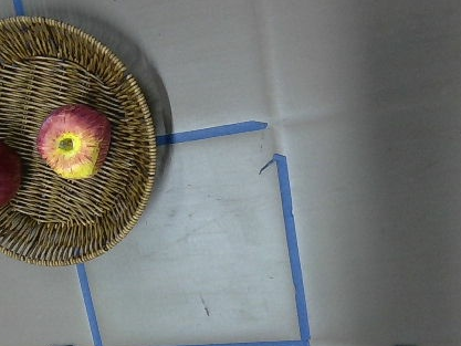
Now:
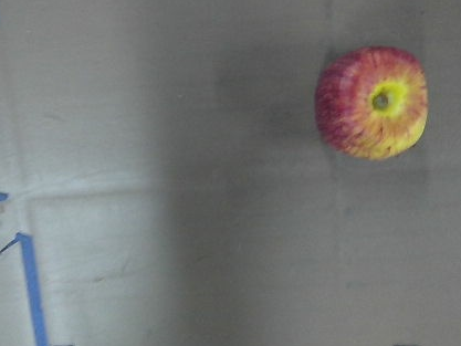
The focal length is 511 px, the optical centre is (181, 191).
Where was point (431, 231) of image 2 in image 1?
out of view
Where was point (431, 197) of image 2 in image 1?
out of view
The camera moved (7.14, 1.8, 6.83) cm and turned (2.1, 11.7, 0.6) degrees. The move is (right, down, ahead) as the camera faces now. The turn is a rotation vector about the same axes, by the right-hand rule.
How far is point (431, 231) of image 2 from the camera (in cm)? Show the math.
Same point in image 1: out of view, so can't triangulate
Depth by eye ≈ 40.9 cm
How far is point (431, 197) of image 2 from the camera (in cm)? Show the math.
Same point in image 1: out of view, so can't triangulate
Depth by eye ≈ 40.3 cm
